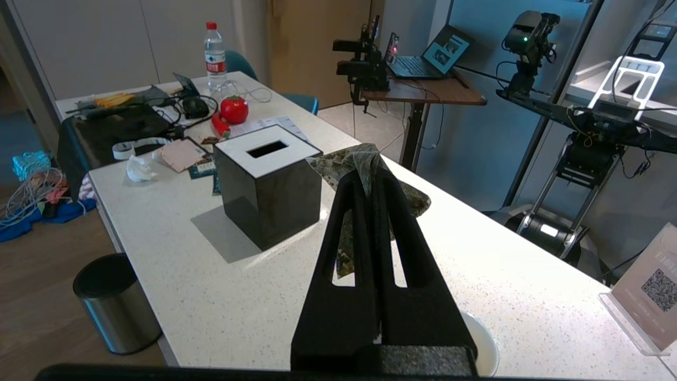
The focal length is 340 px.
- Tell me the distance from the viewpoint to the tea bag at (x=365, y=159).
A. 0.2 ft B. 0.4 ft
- B
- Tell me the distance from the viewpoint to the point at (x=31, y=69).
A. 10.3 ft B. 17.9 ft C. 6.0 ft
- C
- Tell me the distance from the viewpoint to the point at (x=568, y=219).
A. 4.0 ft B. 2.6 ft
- A
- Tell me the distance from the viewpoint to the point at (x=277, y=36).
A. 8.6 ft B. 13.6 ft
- A
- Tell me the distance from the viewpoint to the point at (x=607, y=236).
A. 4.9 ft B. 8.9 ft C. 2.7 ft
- A
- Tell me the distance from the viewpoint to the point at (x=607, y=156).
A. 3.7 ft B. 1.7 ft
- A
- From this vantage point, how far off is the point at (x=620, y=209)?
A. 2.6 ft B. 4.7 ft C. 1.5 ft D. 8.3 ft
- B
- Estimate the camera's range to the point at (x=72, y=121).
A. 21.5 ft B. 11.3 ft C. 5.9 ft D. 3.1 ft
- D
